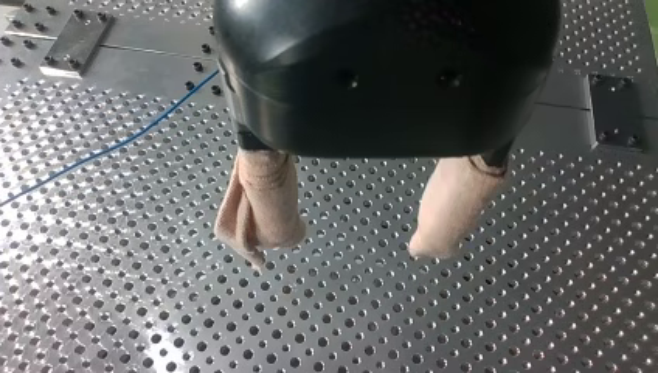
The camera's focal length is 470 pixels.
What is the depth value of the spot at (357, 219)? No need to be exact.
About 18 inches.
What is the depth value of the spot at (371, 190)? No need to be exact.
About 19 inches.
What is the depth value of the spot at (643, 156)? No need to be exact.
About 20 inches.
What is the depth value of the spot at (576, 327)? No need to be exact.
About 16 inches.
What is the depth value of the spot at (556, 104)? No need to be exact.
About 21 inches.
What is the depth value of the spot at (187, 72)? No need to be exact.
About 22 inches.
